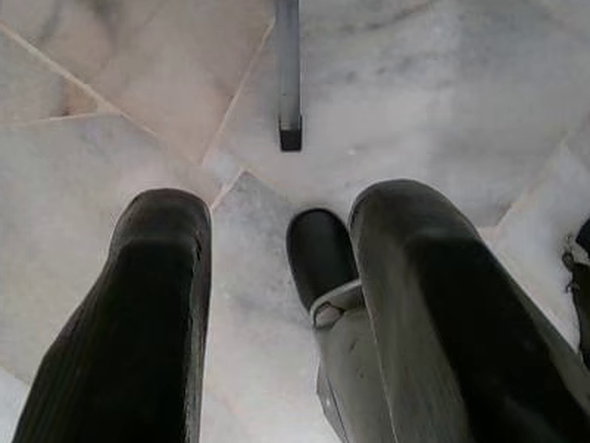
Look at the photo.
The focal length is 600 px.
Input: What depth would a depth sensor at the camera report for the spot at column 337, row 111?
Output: Approximately 63.1 cm
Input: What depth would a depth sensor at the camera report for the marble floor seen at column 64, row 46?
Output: Approximately 61.6 cm
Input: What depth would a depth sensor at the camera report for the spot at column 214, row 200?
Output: Approximately 63.6 cm
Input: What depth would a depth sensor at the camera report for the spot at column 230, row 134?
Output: Approximately 62.9 cm
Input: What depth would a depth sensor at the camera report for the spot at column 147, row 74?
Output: Approximately 62.1 cm
